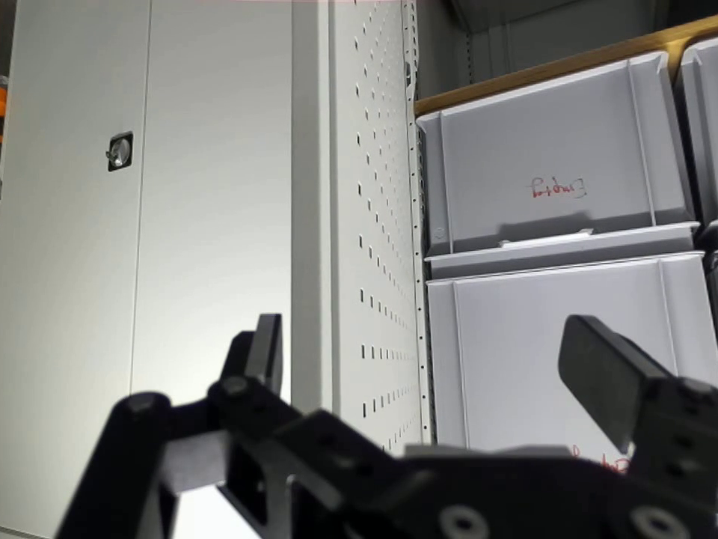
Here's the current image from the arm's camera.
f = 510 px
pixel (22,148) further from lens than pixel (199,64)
yes
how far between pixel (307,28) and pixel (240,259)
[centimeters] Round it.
82 centimetres
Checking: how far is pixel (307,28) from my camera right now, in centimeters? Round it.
28 centimetres
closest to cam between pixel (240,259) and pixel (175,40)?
pixel (240,259)
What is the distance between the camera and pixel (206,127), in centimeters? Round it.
115 centimetres
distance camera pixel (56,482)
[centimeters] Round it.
120 centimetres
